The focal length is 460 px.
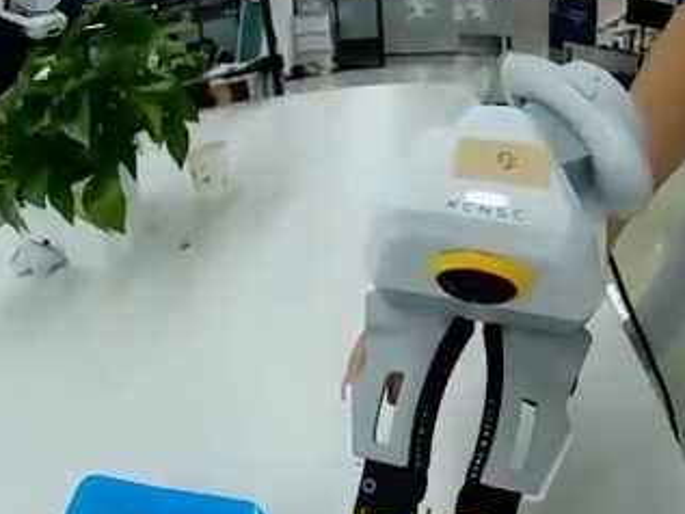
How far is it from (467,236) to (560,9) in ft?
20.97

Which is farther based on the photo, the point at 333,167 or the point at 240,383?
the point at 333,167

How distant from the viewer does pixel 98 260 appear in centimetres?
59.4

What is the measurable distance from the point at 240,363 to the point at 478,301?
0.28 metres

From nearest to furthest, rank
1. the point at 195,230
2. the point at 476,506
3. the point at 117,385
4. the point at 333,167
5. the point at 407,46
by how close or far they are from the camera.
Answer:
the point at 476,506 < the point at 117,385 < the point at 195,230 < the point at 333,167 < the point at 407,46

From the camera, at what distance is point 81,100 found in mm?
403

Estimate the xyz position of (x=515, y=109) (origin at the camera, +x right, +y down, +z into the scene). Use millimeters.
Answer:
(49, -45, 123)

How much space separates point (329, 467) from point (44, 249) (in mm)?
569

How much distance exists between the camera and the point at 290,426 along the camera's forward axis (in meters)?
0.30

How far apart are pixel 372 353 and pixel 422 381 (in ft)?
0.07

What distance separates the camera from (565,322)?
135 mm

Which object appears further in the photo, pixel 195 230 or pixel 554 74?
pixel 195 230

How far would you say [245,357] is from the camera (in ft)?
1.22

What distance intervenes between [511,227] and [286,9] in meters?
6.81

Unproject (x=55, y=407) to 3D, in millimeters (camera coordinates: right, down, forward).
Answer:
(-272, 124, 343)

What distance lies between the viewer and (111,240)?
646mm

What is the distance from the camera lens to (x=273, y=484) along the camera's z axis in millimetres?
259

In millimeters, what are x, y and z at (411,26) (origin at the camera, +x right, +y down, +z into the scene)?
(828, -3216, 5696)

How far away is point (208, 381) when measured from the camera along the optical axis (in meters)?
0.35

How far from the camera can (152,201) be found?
769mm

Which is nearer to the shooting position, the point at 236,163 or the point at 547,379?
the point at 547,379

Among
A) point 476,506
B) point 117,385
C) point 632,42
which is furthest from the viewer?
point 632,42

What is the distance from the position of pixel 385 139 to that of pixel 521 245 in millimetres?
841
